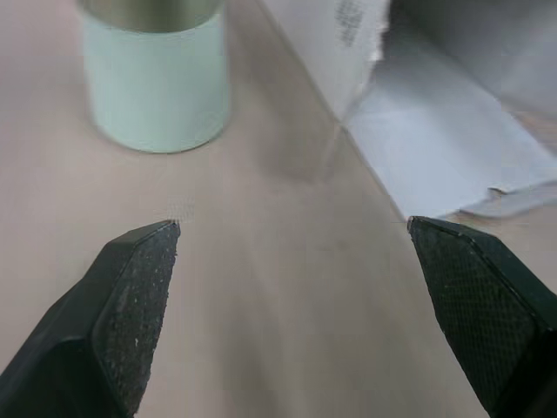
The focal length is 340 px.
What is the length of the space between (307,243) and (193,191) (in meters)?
0.062

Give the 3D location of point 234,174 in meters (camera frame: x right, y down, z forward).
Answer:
(-0.023, -0.018, 0.182)

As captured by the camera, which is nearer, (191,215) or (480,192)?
(191,215)

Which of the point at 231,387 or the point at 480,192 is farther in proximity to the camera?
the point at 480,192

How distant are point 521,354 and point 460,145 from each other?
0.206m

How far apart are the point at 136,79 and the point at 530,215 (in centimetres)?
23.5

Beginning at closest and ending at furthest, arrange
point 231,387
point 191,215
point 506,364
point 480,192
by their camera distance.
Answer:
point 506,364, point 231,387, point 191,215, point 480,192

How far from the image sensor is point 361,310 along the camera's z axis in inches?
5.90

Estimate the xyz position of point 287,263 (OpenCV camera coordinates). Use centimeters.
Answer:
(0.5, 2.5, 15.9)

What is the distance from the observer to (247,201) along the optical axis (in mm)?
175

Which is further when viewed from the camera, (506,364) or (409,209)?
(409,209)

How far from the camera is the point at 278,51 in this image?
0.835 feet

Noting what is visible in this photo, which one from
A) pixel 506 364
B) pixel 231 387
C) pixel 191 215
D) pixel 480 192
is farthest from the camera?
pixel 480 192

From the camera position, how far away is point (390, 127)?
0.230 m

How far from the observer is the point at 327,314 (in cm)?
14.8

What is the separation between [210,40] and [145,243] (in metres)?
0.107

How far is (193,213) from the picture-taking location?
0.539ft

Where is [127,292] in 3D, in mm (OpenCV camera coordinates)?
(-29, 16, 66)

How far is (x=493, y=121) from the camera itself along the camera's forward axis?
0.852 ft

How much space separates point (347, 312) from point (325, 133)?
0.113 metres

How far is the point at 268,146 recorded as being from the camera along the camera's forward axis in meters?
0.199

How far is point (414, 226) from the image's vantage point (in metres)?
0.101
